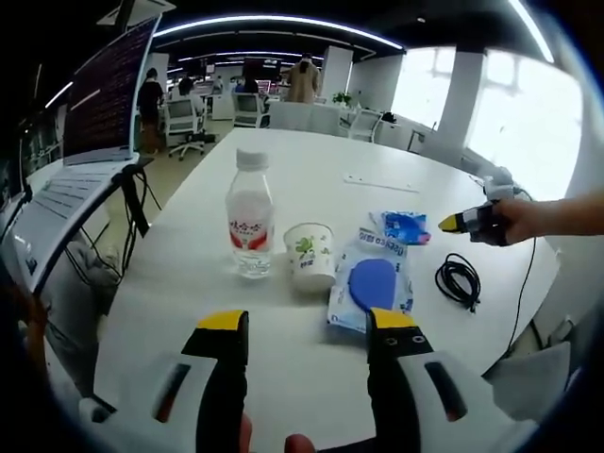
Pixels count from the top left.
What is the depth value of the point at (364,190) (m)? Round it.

The distance between the lens and the point at (364,190) is 0.5 meters.

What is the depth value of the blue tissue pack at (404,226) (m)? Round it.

The distance between the lens and the blue tissue pack at (404,226) is 0.4 meters.

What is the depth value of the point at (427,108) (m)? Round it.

The distance between the lens and the point at (427,108) is 2.8 meters.

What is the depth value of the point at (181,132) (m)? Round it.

The distance between the lens and the point at (181,132) is 2.1 meters.

